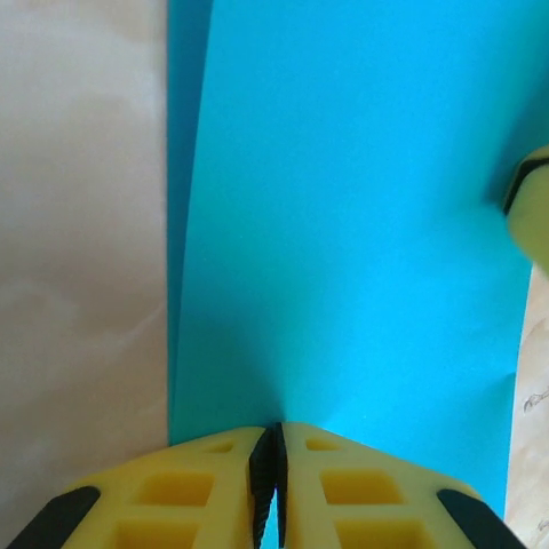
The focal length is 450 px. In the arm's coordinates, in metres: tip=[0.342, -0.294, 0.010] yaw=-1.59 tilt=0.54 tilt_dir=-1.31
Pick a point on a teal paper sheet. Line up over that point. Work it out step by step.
Teal paper sheet: at (357, 277)
Where the gripper would land: (266, 442)
Gap right in the picture ≈ 0.019 m
Gap up in the picture ≈ 0.034 m
Picture right, in the arm's axes = (cos(yaw), sin(yaw)) = (cos(-1.59), sin(-1.59)) = (-0.019, -1.000)
Picture up, in the arm's axes = (-sin(yaw), cos(yaw)) = (1.000, -0.019)
Move = gap right × picture right + gap up × picture up = 0.019 × (-0.019, -1.000) + 0.034 × (1.000, -0.019) = (0.034, -0.020) m
New position = tip + move = (0.342, -0.294) + (0.034, -0.020) = (0.376, -0.314) m
Length of the move = √(0.034² + (-0.020)²) = 0.039 m
Already lined up (within 0.02 m)? 0.039 ≥ 0.02, so no
